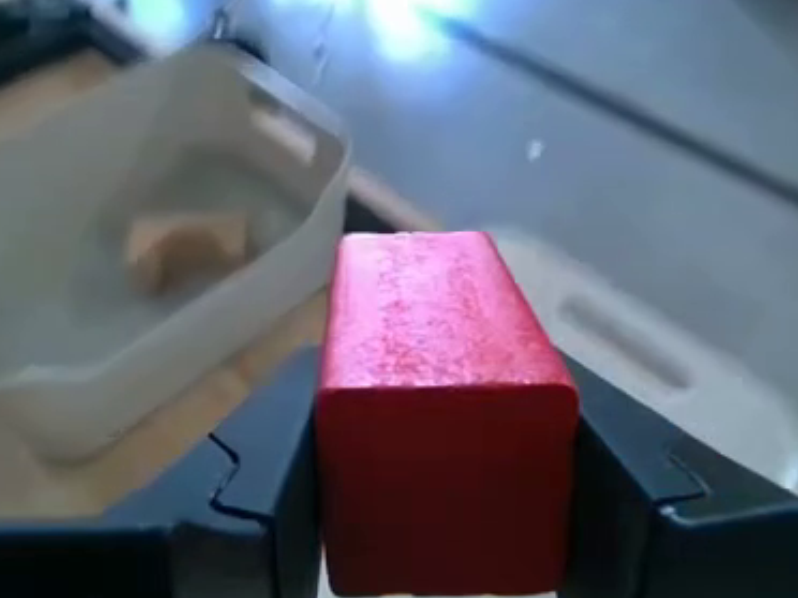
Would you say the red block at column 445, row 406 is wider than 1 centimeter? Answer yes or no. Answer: yes
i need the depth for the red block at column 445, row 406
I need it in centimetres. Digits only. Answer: 7.9
